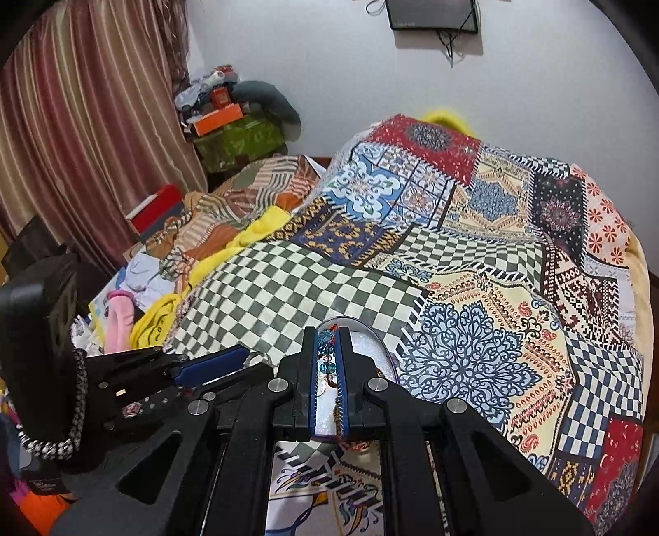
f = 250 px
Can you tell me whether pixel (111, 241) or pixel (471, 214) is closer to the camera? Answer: Pixel (471, 214).
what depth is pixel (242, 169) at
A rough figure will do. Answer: 1075 mm.
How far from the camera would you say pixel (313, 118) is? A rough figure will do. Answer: 1361 mm.
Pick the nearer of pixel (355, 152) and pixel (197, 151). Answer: Pixel (355, 152).
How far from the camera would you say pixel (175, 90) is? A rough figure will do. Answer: 1275 mm.
